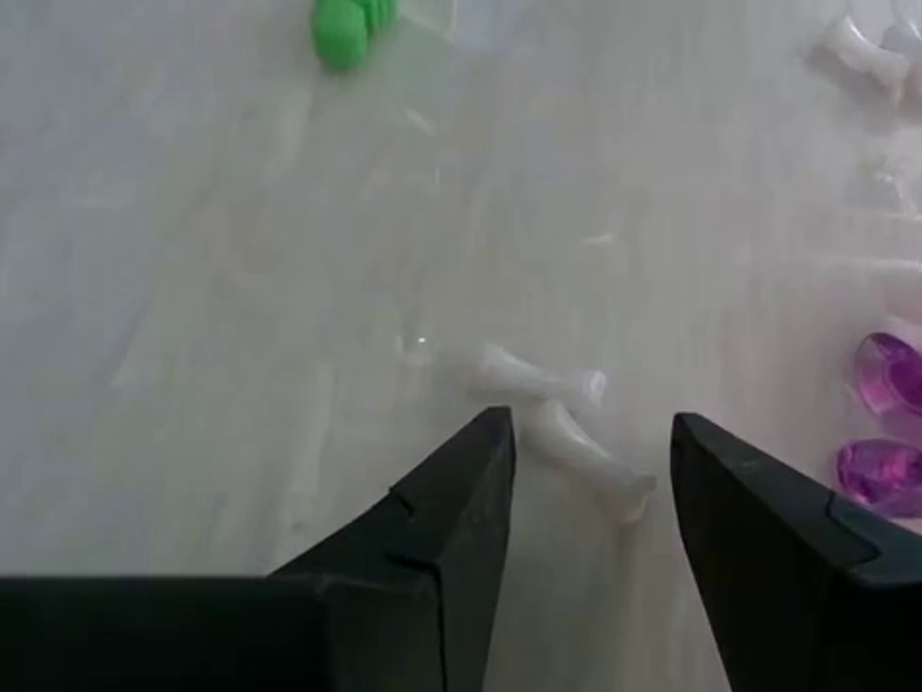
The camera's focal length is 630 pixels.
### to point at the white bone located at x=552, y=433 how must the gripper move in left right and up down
left 10 mm; up 1 mm

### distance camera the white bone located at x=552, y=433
approx. 112 mm

